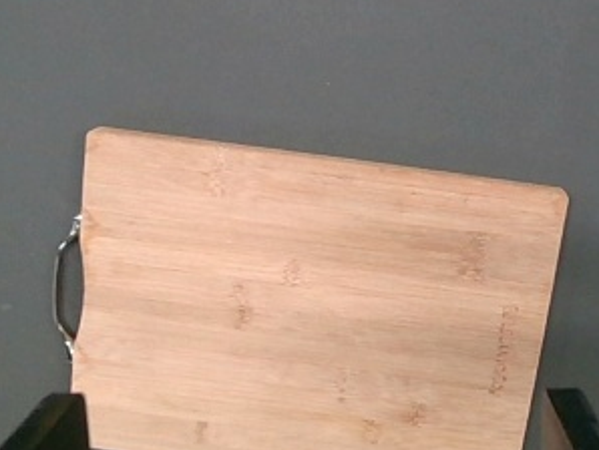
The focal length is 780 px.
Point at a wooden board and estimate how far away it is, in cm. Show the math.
Position in the image: (314, 318)
Edge pixels: (86, 287), (538, 346)
Size in pixels = √((538 - 86)² + (346 - 287)²) = 456 px
True size ≈ 32.3 cm
Depth = focal length · true size / size in pixels = 780 · 32.3 / 456 = 55.2 cm
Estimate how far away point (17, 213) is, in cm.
55.4
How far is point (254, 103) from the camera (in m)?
0.536
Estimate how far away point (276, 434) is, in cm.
56.7
